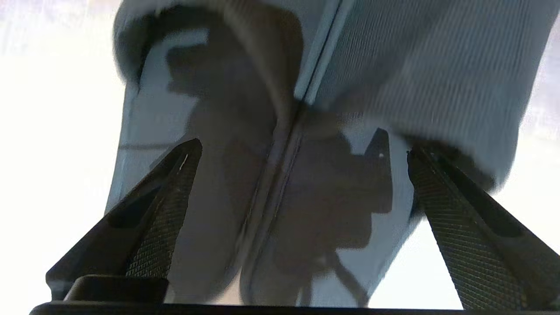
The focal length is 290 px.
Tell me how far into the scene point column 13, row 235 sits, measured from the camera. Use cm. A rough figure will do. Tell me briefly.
The camera is separated from point column 13, row 235 by 17 cm.

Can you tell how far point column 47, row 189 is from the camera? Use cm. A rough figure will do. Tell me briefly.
The range from the camera to point column 47, row 189 is 17 cm.

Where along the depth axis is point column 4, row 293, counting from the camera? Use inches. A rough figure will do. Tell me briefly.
Point column 4, row 293 is at a depth of 7 in.

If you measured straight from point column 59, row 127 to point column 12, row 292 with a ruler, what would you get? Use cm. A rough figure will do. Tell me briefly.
Point column 59, row 127 and point column 12, row 292 are 11 cm apart.

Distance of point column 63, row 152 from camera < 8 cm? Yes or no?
no

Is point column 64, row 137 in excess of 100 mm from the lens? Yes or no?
yes

